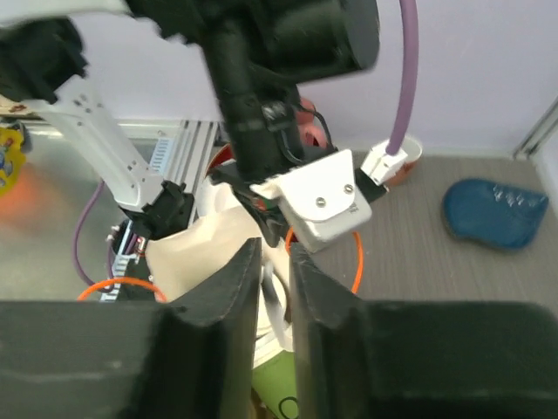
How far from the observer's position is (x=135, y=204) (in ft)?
1.61

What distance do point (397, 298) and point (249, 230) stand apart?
315mm

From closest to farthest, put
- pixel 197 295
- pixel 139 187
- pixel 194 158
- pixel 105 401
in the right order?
pixel 105 401, pixel 197 295, pixel 139 187, pixel 194 158

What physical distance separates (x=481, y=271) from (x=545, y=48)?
1.363 feet

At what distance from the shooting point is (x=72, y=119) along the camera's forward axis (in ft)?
1.26

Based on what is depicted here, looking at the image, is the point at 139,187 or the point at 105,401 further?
the point at 139,187

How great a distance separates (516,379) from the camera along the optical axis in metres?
0.03

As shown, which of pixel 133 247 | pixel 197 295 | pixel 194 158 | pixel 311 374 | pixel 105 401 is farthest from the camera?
pixel 194 158

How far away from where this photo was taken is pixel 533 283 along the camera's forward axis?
57.3 centimetres

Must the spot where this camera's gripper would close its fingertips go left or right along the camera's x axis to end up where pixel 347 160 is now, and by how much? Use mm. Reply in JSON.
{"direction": "right", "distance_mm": 42}

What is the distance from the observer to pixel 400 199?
676mm

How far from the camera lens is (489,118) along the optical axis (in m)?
0.75

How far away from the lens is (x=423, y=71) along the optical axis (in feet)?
2.18

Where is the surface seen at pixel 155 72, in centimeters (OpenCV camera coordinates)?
(-26.1, -28.5, 71.0)

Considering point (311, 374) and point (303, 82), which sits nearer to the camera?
point (311, 374)

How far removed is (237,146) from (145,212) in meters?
0.31

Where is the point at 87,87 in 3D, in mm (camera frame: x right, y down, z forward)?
(-223, -141, 392)

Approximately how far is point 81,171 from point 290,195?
70.6 centimetres

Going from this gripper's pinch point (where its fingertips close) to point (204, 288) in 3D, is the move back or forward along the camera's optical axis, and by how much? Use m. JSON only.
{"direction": "back", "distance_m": 0.058}

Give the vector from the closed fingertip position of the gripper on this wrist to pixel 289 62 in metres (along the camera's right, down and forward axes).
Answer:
(0.009, -0.107, 0.058)

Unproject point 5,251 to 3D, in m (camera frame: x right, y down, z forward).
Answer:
(-0.517, 0.080, 0.636)

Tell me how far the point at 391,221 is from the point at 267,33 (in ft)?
1.69

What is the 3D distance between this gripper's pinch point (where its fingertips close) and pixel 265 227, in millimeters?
170

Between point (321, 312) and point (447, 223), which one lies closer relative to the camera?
point (321, 312)

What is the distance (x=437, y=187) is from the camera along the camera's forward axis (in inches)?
27.13

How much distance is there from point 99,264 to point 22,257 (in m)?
0.15

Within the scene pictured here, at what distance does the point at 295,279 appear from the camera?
0.10 metres
